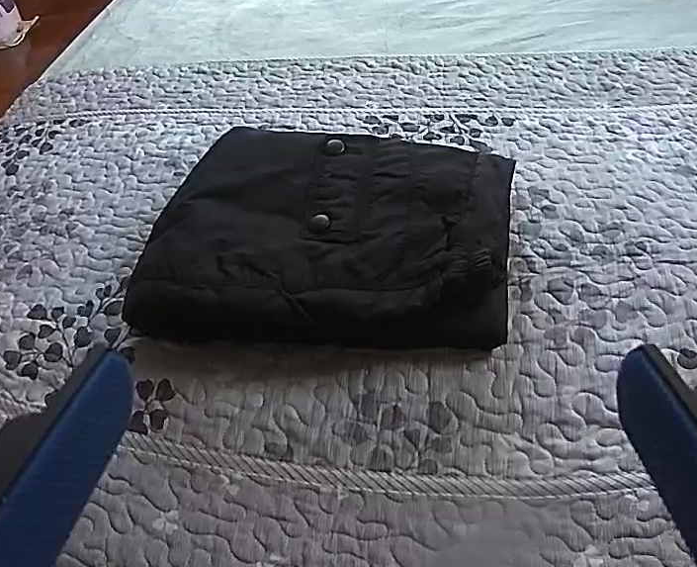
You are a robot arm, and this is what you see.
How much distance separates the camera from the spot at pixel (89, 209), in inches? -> 26.3 in or so.
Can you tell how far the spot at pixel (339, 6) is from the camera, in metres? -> About 0.989 m.
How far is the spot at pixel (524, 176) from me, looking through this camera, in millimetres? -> Estimated at 628 mm.
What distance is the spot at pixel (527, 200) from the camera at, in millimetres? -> Depth: 599 mm.
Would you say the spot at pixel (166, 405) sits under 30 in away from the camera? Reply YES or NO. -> YES
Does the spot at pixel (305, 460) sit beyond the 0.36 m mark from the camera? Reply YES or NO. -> YES
